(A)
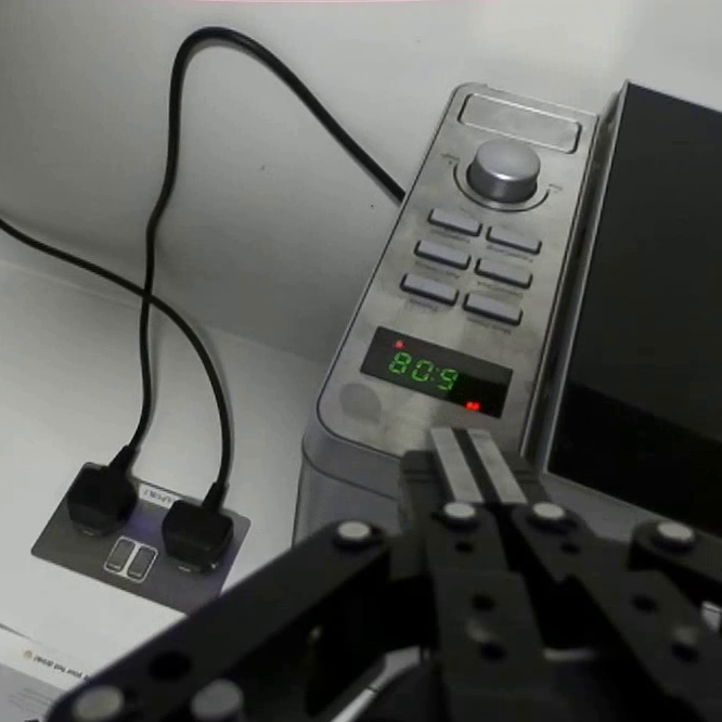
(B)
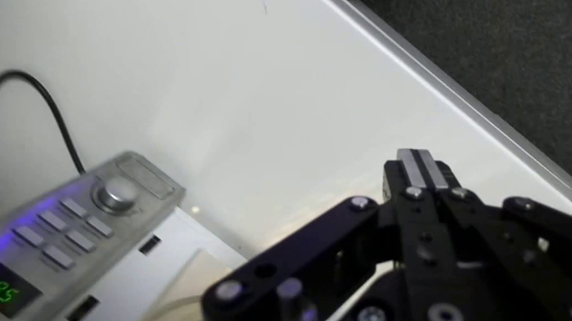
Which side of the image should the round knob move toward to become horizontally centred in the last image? right
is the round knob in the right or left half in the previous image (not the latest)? right
